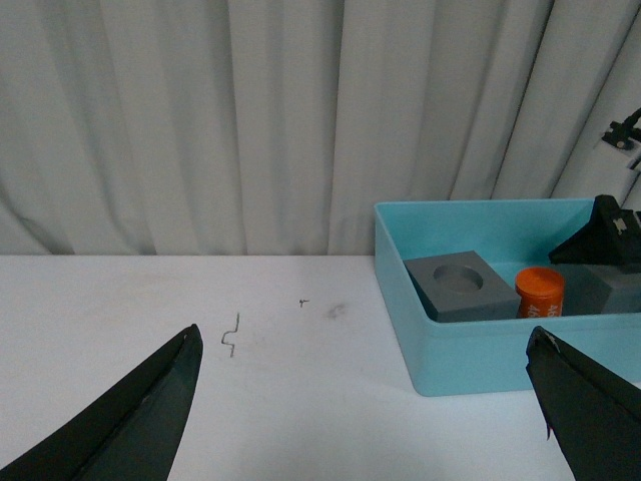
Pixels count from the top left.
Question: After going 40 cm forward, am I still short of the blue box seen at <471, 366>?
Answer: No.

Question: How should I move — left/right, up/down — so the gripper aims at the blue box seen at <471, 366>?
Answer: Right 12.9 cm, then down 20.7 cm.

